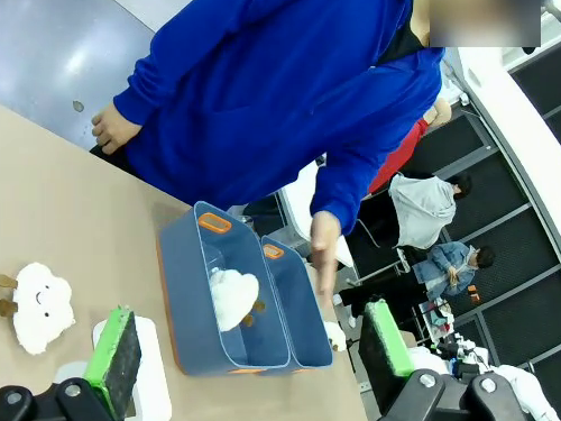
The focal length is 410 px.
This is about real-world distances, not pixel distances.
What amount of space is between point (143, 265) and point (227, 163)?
0.915 feet

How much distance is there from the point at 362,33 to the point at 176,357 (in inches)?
22.99

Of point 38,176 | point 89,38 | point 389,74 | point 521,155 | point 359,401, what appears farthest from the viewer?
point 521,155

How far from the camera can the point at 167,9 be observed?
3.204 meters

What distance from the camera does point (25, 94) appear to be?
1495 millimetres

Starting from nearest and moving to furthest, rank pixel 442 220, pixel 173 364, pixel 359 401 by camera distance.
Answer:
1. pixel 173 364
2. pixel 359 401
3. pixel 442 220

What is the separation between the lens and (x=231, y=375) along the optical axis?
0.669 metres

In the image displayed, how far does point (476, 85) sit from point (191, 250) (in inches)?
213.87

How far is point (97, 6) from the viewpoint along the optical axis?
230.4 cm

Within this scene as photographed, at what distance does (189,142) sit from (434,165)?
200.11 inches

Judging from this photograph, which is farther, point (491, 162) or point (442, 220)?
point (491, 162)

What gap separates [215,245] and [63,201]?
0.341 m

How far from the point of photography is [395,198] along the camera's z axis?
3.310 meters

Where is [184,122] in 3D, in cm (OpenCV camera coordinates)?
(-18.2, -16.8, 75.2)

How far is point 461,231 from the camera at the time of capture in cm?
468.4

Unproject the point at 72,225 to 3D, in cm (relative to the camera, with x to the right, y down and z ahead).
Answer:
(-28.5, 2.1, 51.1)

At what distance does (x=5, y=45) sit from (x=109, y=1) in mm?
1241

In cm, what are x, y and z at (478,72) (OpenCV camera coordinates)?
(274.0, -186.8, 493.6)

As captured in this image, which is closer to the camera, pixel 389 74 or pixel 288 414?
pixel 389 74

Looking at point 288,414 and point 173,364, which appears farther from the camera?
point 288,414

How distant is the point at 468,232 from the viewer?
15.147ft

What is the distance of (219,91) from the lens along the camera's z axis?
702 millimetres

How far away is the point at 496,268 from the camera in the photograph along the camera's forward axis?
4223 mm
